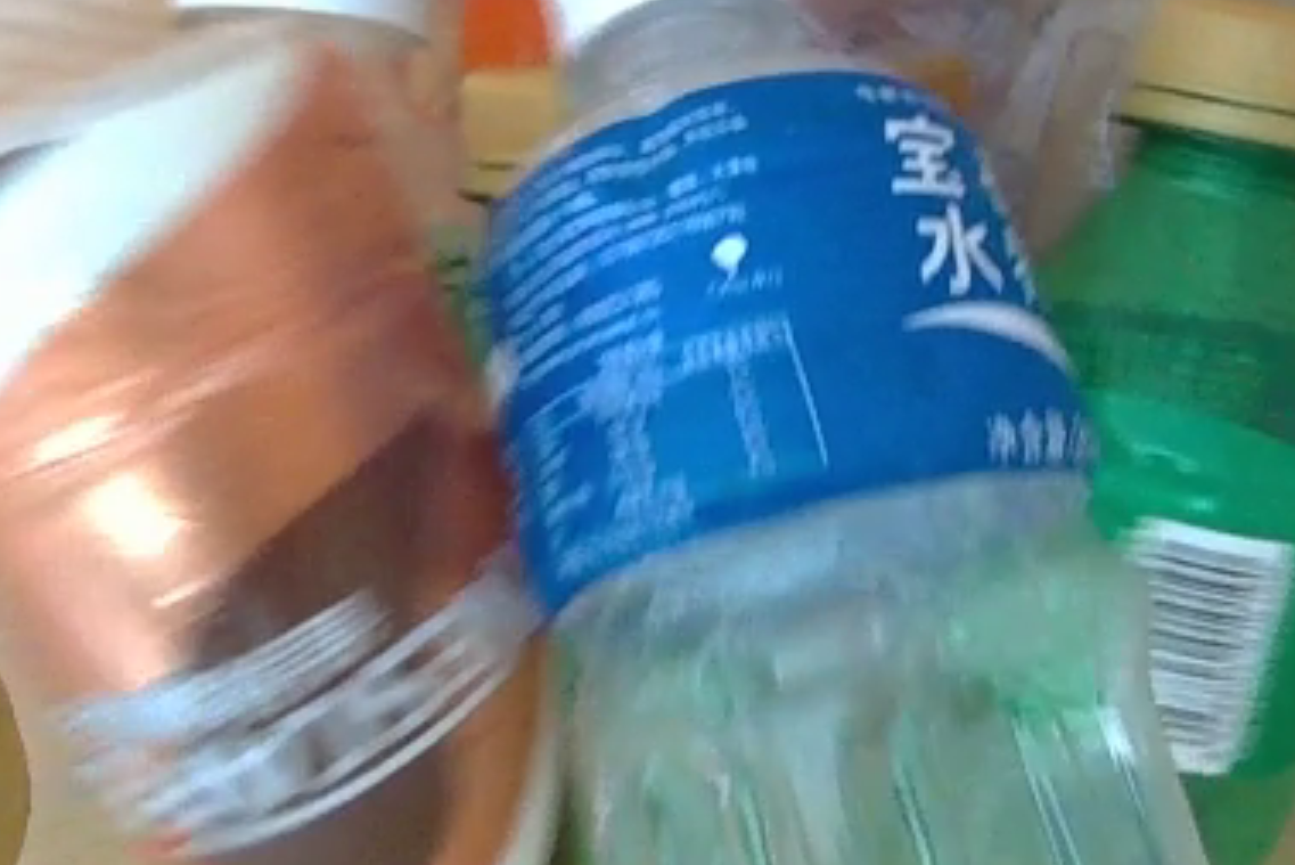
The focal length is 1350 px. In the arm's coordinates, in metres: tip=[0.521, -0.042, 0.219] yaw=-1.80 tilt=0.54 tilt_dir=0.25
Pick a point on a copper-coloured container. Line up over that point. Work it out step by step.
Copper-coloured container: at (206, 528)
Where the gripper would land: (760, 636)
Gap right in the picture ≈ -0.050 m
Gap up in the picture ≈ 0.008 m
Picture right, in the arm's axes = (cos(yaw), sin(yaw)) = (cos(-1.80), sin(-1.80)) = (-0.227, -0.974)
Picture up, in the arm's axes = (-sin(yaw), cos(yaw)) = (0.974, -0.227)
Move = gap right × picture right + gap up × picture up = -0.050 × (-0.227, -0.974) + 0.008 × (0.974, -0.227) = (0.019, 0.047) m
New position = tip + move = (0.521, -0.042) + (0.019, 0.047) = (0.540, 0.005) m
Distance to move = √(0.019² + 0.047²) = 0.051 m
Lined up before moving (within 0.02 m)? 0.051 ≥ 0.02, so no
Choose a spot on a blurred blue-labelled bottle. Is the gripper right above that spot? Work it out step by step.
Blurred blue-labelled bottle: at (753, 323)
Where the gripper would land: (760, 636)
Gap right in the picture ≈ -0.002 m
Gap up in the picture ≈ 0.026 m
Picture right, in the arm's axes = (cos(yaw), sin(yaw)) = (cos(-1.80), sin(-1.80)) = (-0.227, -0.974)
Picture up, in the arm's axes = (-sin(yaw), cos(yaw)) = (0.974, -0.227)
Move = gap right × picture right + gap up × picture up = -0.002 × (-0.227, -0.974) + 0.026 × (0.974, -0.227) = (0.026, -0.004) m
New position = tip + move = (0.521, -0.042) + (0.026, -0.004) = (0.547, -0.046) m
Distance to move = √(0.026² + (-0.004)²) = 0.026 m
Lined up (within 0.02 m)? 0.026 ≥ 0.02, so no
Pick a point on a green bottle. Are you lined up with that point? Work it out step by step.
Green bottle: at (1231, 459)
Where the gripper would land: (760, 636)
Gap right in the picture ≈ 0.045 m
Gap up in the picture ≈ 0.008 m
Picture right, in the arm's axes = (cos(yaw), sin(yaw)) = (cos(-1.80), sin(-1.80)) = (-0.227, -0.974)
Picture up, in the arm's axes = (-sin(yaw), cos(yaw)) = (0.974, -0.227)
Move = gap right × picture right + gap up × picture up = 0.045 × (-0.227, -0.974) + 0.008 × (0.974, -0.227) = (-0.002, -0.046) m
New position = tip + move = (0.521, -0.042) + (-0.002, -0.046) = (0.519, -0.088) m
Distance to move = √((-0.002)² + (-0.046)²) = 0.046 m
Lined up (within 0.02 m)? 0.046 ≥ 0.02, so no
